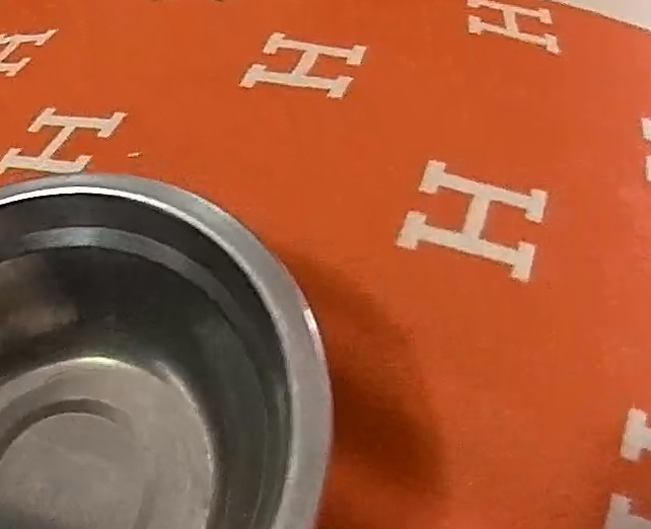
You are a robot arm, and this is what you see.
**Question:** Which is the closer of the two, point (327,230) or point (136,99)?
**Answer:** Point (327,230)

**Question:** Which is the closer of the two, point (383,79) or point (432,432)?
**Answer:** Point (432,432)

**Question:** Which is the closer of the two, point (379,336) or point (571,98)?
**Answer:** Point (379,336)

